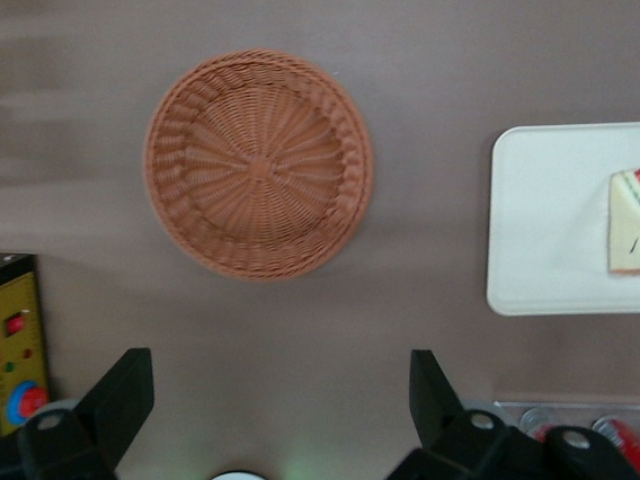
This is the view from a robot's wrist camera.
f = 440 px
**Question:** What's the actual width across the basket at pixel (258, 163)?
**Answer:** 29.1 centimeters

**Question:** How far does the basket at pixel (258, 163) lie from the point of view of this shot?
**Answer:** 59.5 centimeters

